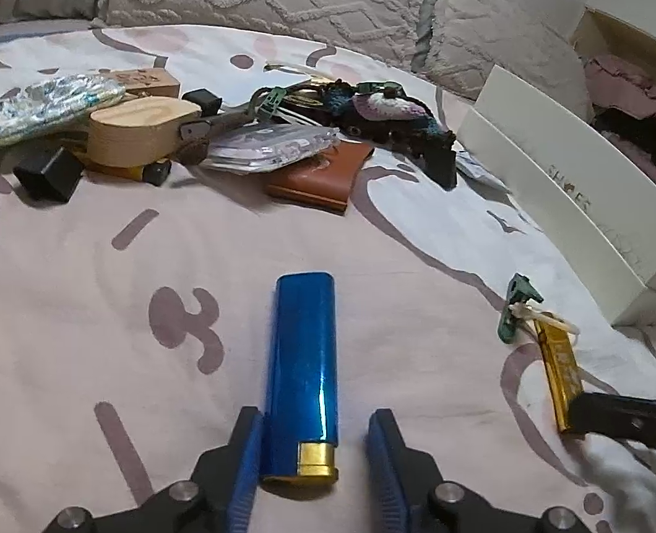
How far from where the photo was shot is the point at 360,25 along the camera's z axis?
0.682 metres

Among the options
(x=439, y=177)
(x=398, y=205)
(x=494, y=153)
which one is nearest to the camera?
(x=398, y=205)

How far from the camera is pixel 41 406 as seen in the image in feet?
0.268

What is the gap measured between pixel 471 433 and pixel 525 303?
0.325ft

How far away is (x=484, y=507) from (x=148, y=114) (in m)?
0.224

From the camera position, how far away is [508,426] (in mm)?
133

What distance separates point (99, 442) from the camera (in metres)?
0.082

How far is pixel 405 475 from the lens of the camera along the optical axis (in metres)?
0.079

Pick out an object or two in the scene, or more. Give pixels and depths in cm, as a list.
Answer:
- blue lighter [301, 380]: 11.6 cm
- bedspread [8, 333]: 9.2 cm

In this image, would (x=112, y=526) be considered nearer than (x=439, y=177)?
Yes

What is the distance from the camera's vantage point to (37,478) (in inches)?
2.61

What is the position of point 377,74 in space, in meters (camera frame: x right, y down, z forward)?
(0.062, -0.244, 0.435)

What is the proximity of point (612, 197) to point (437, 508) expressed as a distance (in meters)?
0.325

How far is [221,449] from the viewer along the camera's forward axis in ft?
0.288

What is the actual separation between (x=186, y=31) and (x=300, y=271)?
36.5cm

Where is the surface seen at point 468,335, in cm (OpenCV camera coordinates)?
(6.6, 3.1, 16.8)

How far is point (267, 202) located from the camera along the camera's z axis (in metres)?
0.199

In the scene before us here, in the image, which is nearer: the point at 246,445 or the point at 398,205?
the point at 246,445
